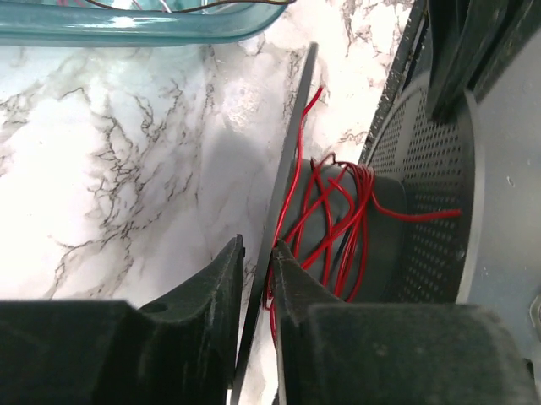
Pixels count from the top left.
**Question:** The spot at pixel (x=443, y=200) vs the spot at pixel (x=524, y=198), which is nearer the lens?
**Answer:** the spot at pixel (x=443, y=200)

**Question:** Find the distance between the spot at pixel (x=229, y=276) and the camera.
**Answer:** 4.0 inches

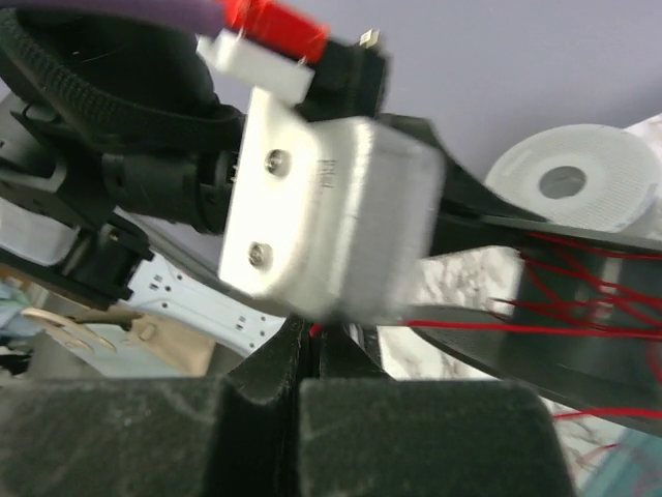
**Question:** The spot at pixel (x=148, y=309) vs the spot at pixel (x=174, y=256), which is nearer the lens?
**Answer:** the spot at pixel (x=148, y=309)

**Question:** Find the distance between the spot at pixel (x=157, y=112) and the camera.
**Answer:** 5.2 inches

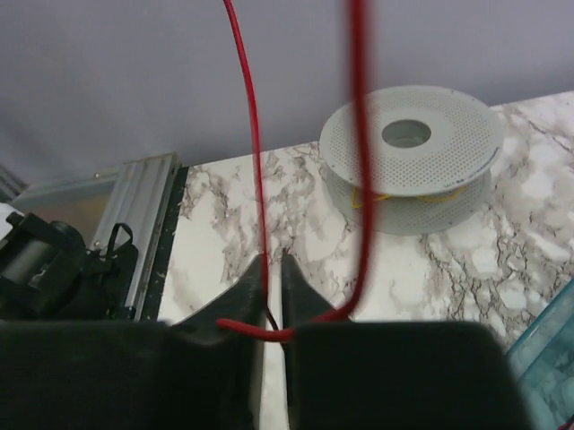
**Question:** The spot at pixel (x=491, y=172) vs the spot at pixel (x=128, y=203), which is nearer the lens?
**Answer:** the spot at pixel (x=491, y=172)

**Question:** Find the distance between the spot at pixel (x=65, y=36) and the camera.
**Answer:** 17.6 inches

